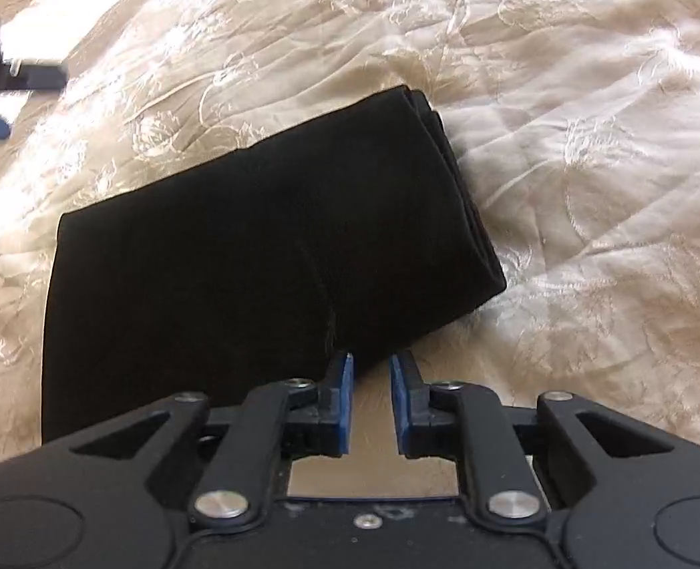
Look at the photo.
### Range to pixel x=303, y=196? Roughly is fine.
27 cm

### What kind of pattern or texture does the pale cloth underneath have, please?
It has a shiny, wrinkled surface with a swirling, floral-like design.

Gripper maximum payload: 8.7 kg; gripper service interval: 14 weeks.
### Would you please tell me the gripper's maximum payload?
8.7 kg

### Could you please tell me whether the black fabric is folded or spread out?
Folded

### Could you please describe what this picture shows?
A robot gripper is positioned over a piece of black fabric lying on a shiny, cream-coloured cloth.

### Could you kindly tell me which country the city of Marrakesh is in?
Marrakesh is in Morocco.

